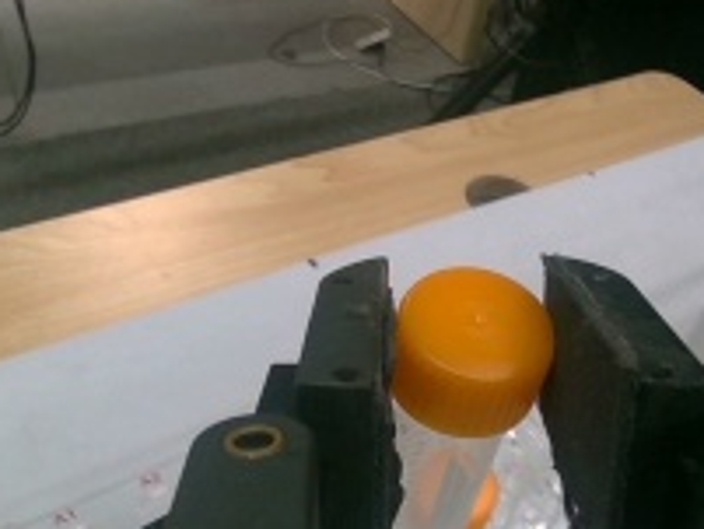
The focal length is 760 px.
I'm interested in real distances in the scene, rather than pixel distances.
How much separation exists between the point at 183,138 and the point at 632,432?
1.64 m

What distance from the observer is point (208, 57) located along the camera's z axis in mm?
1900

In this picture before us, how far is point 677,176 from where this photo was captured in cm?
48.5

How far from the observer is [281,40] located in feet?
6.61

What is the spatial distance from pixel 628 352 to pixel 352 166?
1.355 ft

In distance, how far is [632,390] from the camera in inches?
3.01

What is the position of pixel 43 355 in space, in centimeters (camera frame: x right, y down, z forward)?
(-13.1, 3.9, 32.7)

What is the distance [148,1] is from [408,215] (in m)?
1.83

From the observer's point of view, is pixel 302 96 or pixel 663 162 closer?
pixel 663 162

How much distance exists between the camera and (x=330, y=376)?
0.261ft

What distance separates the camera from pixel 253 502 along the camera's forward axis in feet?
0.21

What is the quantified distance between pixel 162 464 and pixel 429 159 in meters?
0.28

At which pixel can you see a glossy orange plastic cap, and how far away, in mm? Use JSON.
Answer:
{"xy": [474, 352], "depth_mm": 99}

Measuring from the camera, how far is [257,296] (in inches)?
14.45

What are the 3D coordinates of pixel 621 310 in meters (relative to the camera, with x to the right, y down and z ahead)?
(0.033, 0.006, 0.091)

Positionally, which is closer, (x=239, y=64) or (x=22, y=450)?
(x=22, y=450)

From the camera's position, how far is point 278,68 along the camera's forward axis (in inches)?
74.95

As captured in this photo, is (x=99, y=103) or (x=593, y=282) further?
(x=99, y=103)
